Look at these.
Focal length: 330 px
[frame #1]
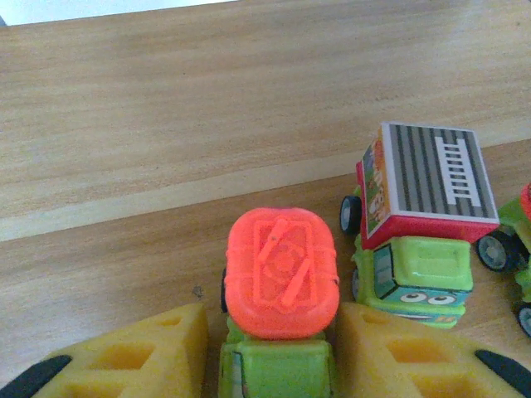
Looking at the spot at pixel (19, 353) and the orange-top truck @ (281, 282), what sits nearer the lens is the orange-top truck @ (281, 282).
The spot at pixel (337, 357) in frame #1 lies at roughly 91mm from the camera.
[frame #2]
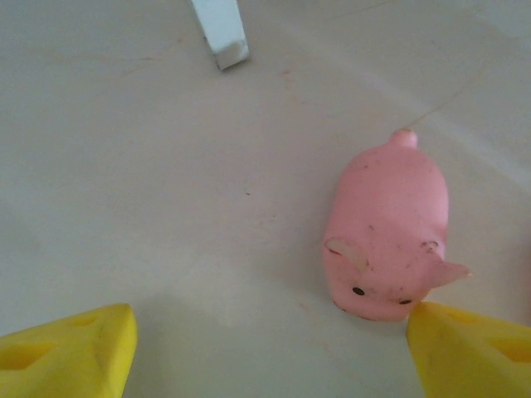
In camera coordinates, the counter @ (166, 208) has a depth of 109mm.
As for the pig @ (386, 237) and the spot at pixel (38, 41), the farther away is the spot at pixel (38, 41).
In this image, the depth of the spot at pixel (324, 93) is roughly 113mm.
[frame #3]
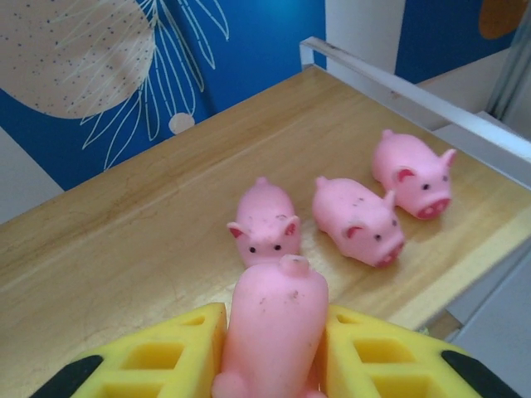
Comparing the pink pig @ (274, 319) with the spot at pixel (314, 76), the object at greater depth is the spot at pixel (314, 76).
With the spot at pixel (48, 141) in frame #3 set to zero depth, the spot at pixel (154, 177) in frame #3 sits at -182mm.
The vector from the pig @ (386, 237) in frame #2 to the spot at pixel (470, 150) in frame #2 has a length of 53mm.
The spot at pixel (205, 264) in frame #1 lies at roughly 104mm from the camera.
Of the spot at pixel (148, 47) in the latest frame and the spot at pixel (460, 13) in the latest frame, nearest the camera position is the spot at pixel (148, 47) in the latest frame.
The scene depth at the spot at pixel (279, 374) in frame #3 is 69mm.
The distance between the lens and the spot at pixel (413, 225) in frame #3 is 165mm.
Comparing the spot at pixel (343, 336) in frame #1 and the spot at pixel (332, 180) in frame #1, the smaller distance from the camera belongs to the spot at pixel (343, 336) in frame #1.
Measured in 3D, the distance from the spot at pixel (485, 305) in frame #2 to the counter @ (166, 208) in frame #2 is 103mm.
